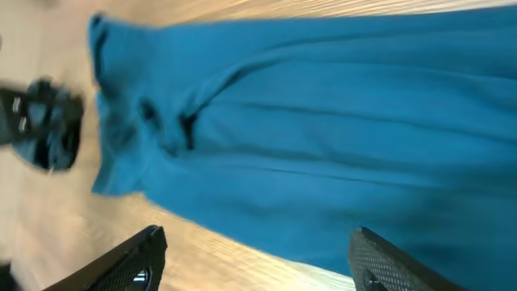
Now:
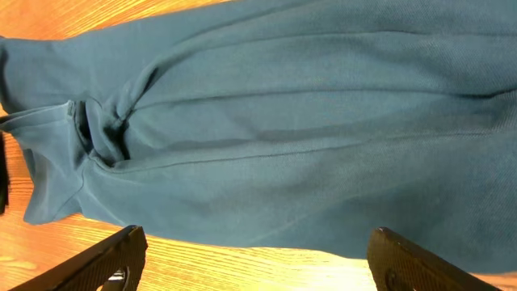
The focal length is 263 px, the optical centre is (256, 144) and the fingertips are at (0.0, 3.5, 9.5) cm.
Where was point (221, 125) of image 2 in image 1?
[293, 136]
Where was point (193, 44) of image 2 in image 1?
[282, 55]
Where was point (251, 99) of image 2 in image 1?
[332, 117]
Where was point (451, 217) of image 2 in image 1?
out of view
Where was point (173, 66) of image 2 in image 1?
[257, 70]
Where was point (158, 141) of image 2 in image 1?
[226, 137]
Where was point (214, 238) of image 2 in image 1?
[263, 243]
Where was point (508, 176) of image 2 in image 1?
out of view
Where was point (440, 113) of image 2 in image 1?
out of view
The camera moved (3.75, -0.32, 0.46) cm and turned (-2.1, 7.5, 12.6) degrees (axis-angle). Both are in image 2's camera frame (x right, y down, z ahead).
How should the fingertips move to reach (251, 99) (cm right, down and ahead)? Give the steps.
In image 1: (332, 117)
Lens distortion: small
Corrected for the turn = (332, 117) rotated by (2.1, -7.5, -12.6) degrees = (288, 96)
Disparity in x = 288 - 251 = 37 px
Pixels from centre = 288 - 256 = 32 px
Depth = (focal length * move right - pixels from centre * move ahead) / disparity = (263 * 3.75 - 32 * 0.46) / 37 = (986.25 - 14.72) / 37 = 971.53 / 37 = 26.3 cm
Right of the camera = (x - centre x) * depth / focal length = (251 - 256) * 26.3 / 263 = -0.5 cm
Down from the camera = (y - centre y) * depth / focal length = (99 - 144) * 26.3 / 263 = -4.5 cm
Offset = (right, down, depth) - fingertips = (-0.5, -4.5, 26.3) - (0.0, 3.5, 9.5) = (-0.5, -8.0, 16.8) cm
If I closed now, would that point be between the fingertips? no
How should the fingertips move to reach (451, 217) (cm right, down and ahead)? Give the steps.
In image 1: out of view, so can't triangulate
Estimated depth ~ 18.7 cm
Right of the camera ~ 14.1 cm
Down from the camera ~ 5.3 cm
Offset = (right, down, depth) - fingertips = (14.1, 5.3, 18.7) - (0.0, 3.5, 9.5) = (14.1, 1.8, 9.2) cm
If I closed now, would that point be between the fingertips? no
